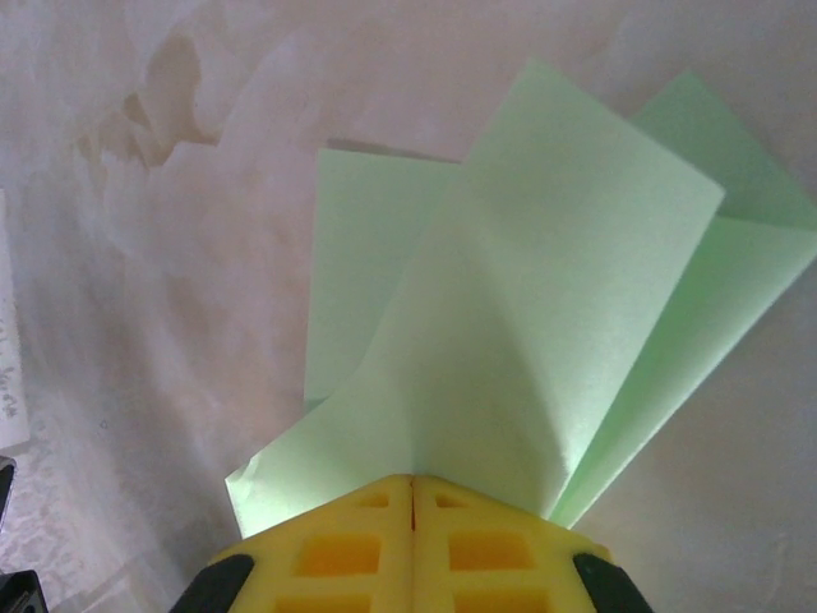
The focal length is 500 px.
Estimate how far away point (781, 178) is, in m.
0.053
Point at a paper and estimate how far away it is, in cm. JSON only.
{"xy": [568, 224], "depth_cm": 6.8}
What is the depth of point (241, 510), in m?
0.132
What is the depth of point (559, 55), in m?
0.065
